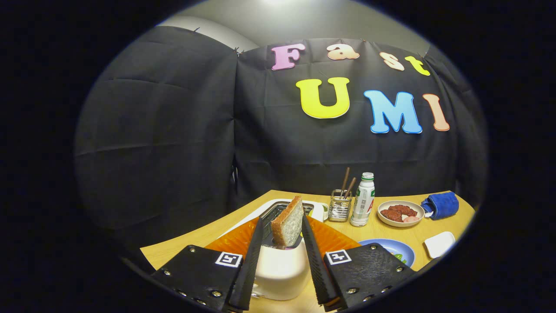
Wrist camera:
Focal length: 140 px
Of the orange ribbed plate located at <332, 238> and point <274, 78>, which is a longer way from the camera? Point <274, 78>.
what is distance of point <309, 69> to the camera About 69.1 centimeters.
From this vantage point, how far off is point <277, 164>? About 80.5 centimeters.
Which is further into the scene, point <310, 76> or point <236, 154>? Point <236, 154>.
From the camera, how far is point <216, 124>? About 75.7 centimeters.
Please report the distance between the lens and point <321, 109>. About 69.4 centimeters.
